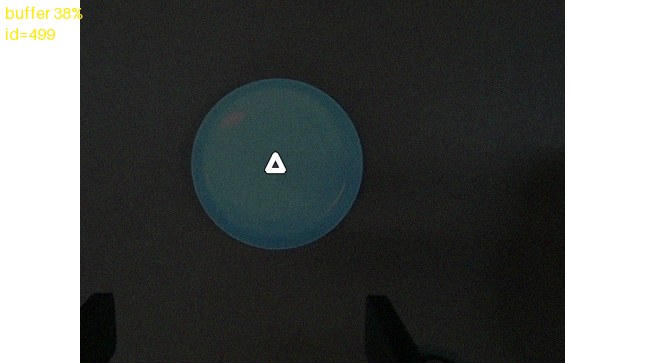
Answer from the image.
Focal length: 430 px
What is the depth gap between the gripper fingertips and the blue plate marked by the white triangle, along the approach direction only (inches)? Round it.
12 in.
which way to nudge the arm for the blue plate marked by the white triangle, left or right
Right.
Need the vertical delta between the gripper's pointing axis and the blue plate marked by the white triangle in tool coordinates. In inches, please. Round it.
Up 1 in.
